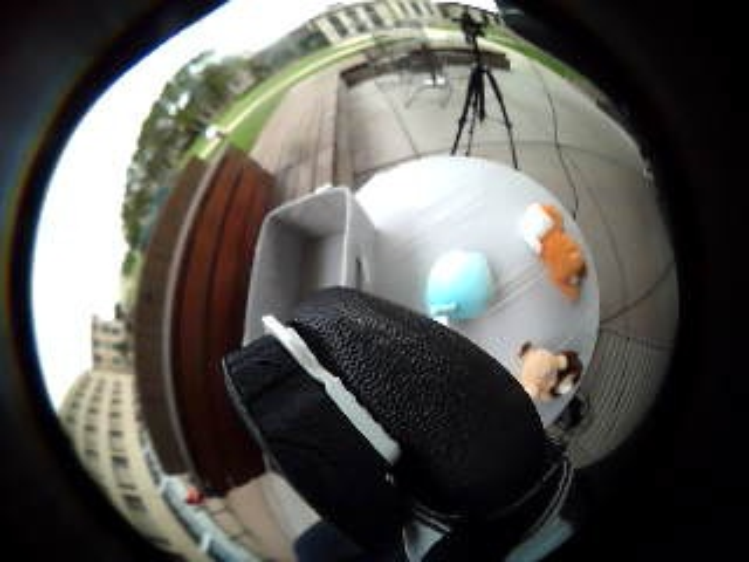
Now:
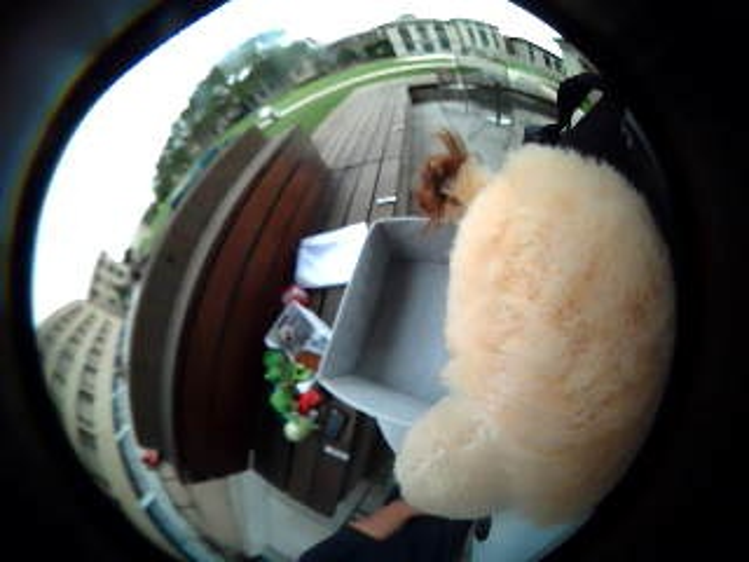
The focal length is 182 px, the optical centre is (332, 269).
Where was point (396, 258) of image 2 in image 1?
[308, 239]
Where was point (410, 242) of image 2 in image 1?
[308, 225]
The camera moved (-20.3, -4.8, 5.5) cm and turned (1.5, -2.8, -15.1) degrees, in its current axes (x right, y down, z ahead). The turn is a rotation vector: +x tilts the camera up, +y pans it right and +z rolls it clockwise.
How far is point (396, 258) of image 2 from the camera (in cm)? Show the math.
In image 1: (308, 239)
Lens distortion: small
Corrected for the turn = (308, 239) rotated by (-1.5, 2.8, 15.1) degrees = (325, 240)
Parallax in x = 325 - 396 = -71 px
Pixels from centre = 325 - 332 = -7 px
Depth = (focal length * move right - pixels from centre * move ahead) / parallax = (182 * (-20.3) - (-7) * 5.5) / (-71) = (-3694.6 - (-38.5)) / (-71) = -3656.1 / (-71) = 51.5 cm
